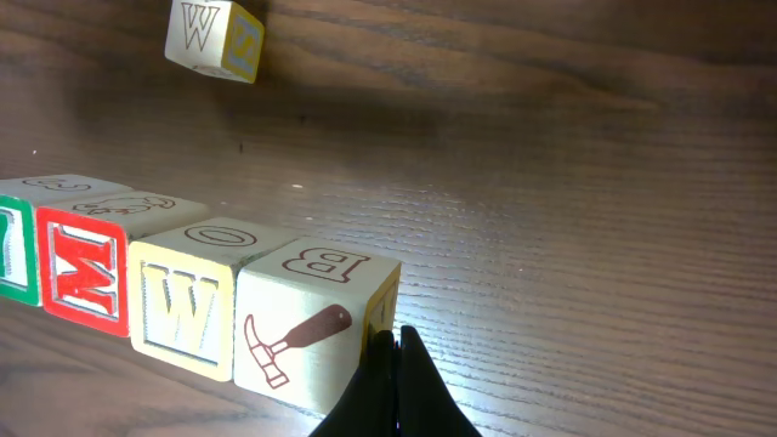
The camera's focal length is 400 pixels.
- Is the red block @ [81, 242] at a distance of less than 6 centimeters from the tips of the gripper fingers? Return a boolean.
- False
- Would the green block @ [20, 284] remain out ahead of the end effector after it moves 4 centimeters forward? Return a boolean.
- False
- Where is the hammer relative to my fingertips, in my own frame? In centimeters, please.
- 1.1 centimeters left; 1.6 centimeters up; 0.4 centimeters back.
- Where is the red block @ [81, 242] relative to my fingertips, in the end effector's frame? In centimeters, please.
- 8.1 centimeters left; 2.2 centimeters up; 2.0 centimeters forward.
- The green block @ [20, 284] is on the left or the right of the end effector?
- Left.
